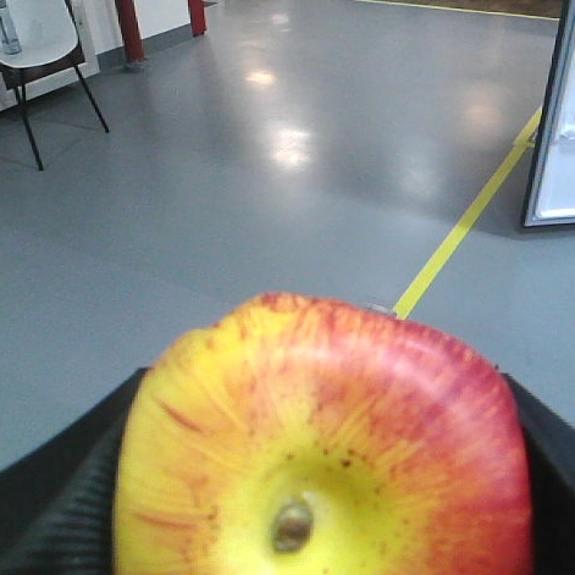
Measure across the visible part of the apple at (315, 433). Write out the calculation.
Physical span ≈ 6.0 cm
Edge pixels: (123, 433), (521, 433)
Span in the image = 521 − 123 = 398 px
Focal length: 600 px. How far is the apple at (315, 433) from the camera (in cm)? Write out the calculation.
Distance = focal length × physical span / span in the image = 600 × 6.0 / 398 = 9.0 cm
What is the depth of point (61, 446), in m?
0.090
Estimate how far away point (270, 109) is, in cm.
330.0
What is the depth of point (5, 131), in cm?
309.7
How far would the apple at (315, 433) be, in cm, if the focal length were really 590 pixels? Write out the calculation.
Distance = focal length × physical span / span in the image = 590 × 6.0 / 398 = 8.9 cm
